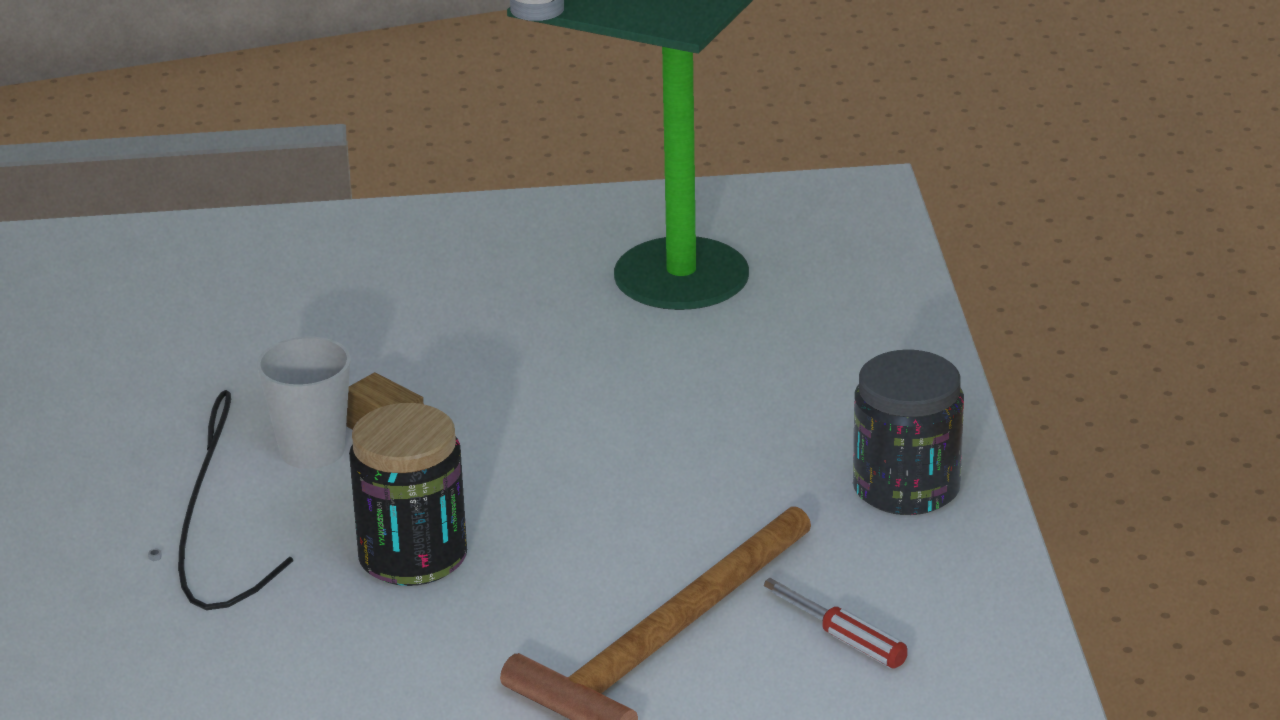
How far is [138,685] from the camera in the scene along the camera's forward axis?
2258 mm

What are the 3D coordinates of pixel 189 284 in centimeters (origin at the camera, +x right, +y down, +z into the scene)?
(-41.2, -6.9, 275.6)

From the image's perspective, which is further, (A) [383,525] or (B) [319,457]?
(B) [319,457]

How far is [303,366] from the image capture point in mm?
2513

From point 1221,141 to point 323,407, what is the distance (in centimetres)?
224.3

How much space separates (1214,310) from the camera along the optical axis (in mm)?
3984

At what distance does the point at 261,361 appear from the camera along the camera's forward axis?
2476 mm

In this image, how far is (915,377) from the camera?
7.848 feet

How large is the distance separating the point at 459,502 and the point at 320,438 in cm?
19.0

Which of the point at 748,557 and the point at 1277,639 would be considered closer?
the point at 748,557

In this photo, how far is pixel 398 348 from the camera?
8.708 ft

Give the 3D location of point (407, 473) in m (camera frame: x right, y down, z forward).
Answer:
(-0.177, 0.087, 2.299)

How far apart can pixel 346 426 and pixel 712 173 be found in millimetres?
1846

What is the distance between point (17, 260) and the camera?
9.186 feet

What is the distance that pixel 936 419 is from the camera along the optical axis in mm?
2373

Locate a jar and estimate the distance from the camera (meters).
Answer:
(408,494), 2.303 meters

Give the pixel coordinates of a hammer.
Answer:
[649, 632]

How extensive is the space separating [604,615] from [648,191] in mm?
671

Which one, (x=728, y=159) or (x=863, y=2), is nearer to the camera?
(x=728, y=159)
